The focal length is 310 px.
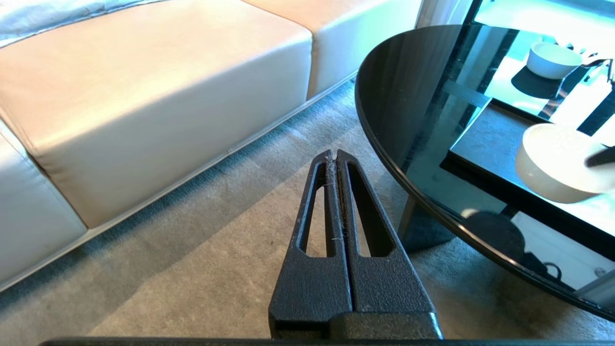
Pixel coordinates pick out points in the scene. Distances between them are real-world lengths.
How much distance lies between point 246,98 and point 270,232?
40.1cm

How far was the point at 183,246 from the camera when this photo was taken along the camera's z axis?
90.5cm

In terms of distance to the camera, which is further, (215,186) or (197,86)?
(215,186)

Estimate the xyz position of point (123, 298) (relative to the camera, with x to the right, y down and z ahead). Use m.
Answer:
(-0.471, 0.300, 0.794)

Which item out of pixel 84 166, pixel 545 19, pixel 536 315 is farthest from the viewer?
pixel 545 19

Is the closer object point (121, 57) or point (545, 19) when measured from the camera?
point (121, 57)

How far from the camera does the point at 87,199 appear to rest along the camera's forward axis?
67.9cm

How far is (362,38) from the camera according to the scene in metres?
1.264

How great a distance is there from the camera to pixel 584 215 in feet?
1.577

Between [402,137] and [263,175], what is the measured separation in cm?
61.6

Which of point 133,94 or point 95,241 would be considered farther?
point 95,241

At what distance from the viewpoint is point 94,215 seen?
72.1 cm

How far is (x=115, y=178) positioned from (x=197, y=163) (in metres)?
0.230

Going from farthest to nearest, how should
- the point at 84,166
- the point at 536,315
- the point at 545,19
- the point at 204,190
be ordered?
1. the point at 545,19
2. the point at 204,190
3. the point at 536,315
4. the point at 84,166

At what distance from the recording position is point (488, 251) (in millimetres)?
444

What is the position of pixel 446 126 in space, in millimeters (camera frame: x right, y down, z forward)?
(279, -109, 633)

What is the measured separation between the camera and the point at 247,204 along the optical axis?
3.340 feet

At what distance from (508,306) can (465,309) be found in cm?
12.2

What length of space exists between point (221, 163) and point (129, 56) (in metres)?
0.474

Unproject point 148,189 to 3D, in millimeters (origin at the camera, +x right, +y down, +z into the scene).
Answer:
(-409, 23, 802)

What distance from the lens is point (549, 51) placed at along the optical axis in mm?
826

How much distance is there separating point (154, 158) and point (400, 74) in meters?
0.630

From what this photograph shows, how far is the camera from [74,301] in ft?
2.574
